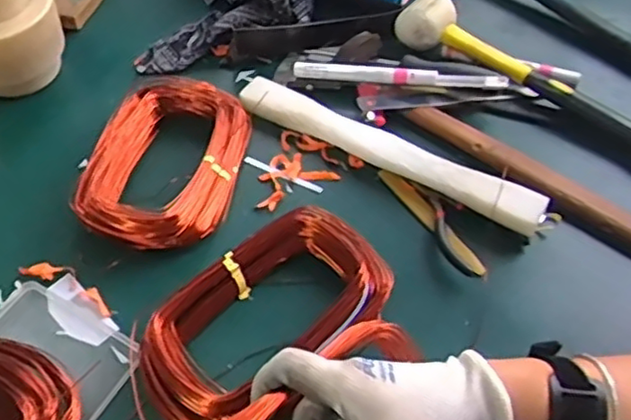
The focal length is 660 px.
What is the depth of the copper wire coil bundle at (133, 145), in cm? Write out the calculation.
Opposite edges: (198, 79), (133, 247)
True size ≈ 15.9 cm
Size in the image = √((198 − 133)² + (247 − 79)²) = 180 px
Distance = focal length × true size / size in the image = 660 × 15.9 / 180 = 58.3 cm
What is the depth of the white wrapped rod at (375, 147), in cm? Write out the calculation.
Opposite edges: (243, 86), (543, 219)
True size ≈ 29.7 cm
Size in the image = √((543 − 243)² + (219 − 86)²) = 328 px
Distance = focal length × true size / size in the image = 660 × 29.7 / 328 = 59.8 cm
